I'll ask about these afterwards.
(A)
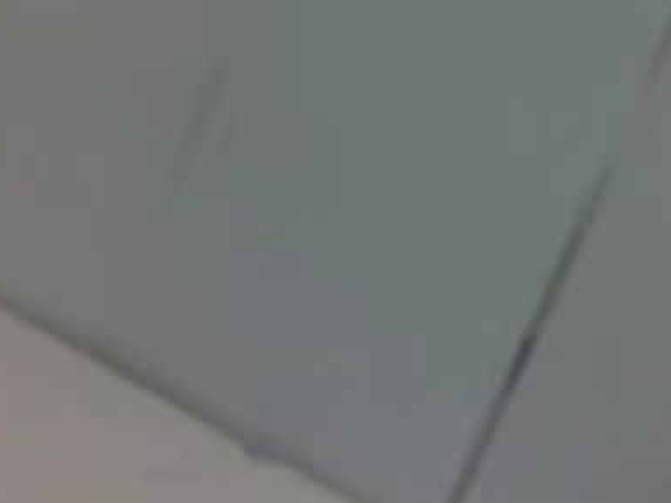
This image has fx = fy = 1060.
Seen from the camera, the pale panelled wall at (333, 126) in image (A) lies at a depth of 0.96 m.
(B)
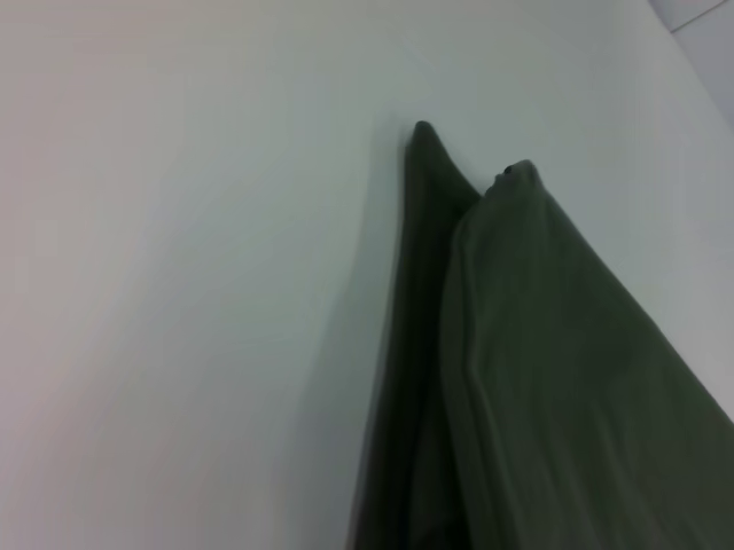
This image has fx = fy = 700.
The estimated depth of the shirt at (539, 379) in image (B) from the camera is 0.26 m.
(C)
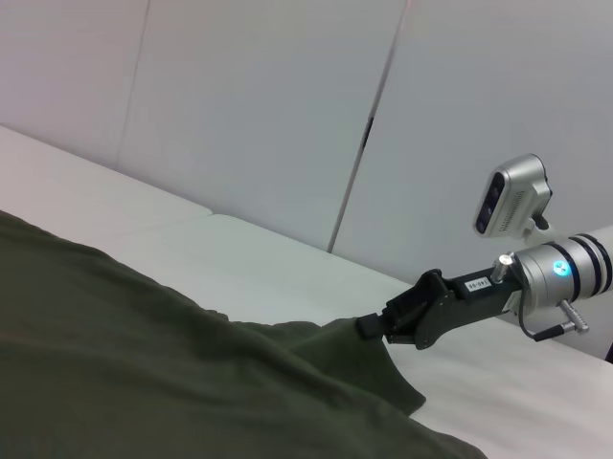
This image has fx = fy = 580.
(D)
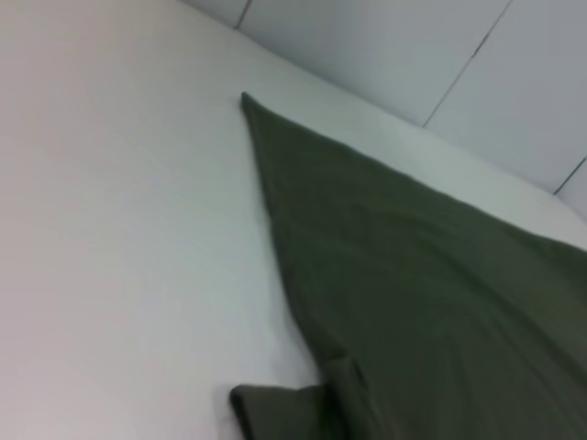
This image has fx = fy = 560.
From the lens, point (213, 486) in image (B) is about 0.16 m away.
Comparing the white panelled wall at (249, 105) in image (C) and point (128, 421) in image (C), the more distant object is the white panelled wall at (249, 105) in image (C).
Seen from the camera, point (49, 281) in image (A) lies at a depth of 1.08 m.
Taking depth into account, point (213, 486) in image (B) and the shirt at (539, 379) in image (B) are 0.14 m apart.
